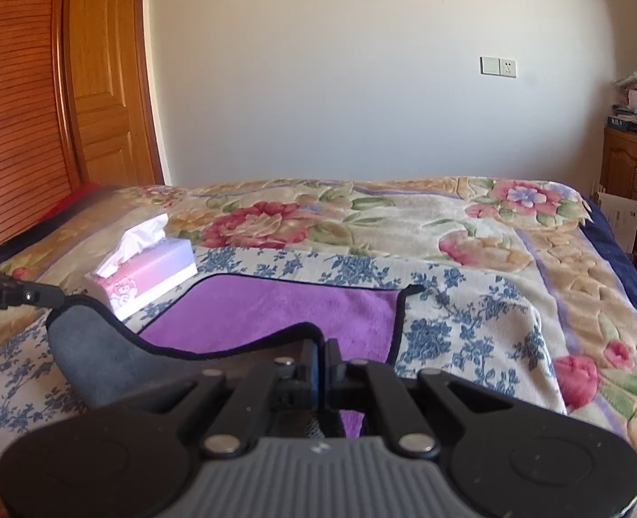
The towel located at (283, 315) and the spot at pixel (244, 223): which one is nearer to the camera?
Answer: towel located at (283, 315)
For the log: distance between the towel located at (283, 315) and the wooden door located at (104, 87), in cm? Digits only.
Answer: 176.0
am i right that the spot at pixel (434, 266) is further from camera than the wooden door located at (104, 87)
(yes/no)
Answer: No.
Checking: how far is the spot at pixel (273, 386) from my camera right now, in cm? Digits only.
Answer: 8.2
Depth difference? the spot at pixel (464, 122) vs. the spot at pixel (583, 253). [cm] Digits only.
Answer: 84.7
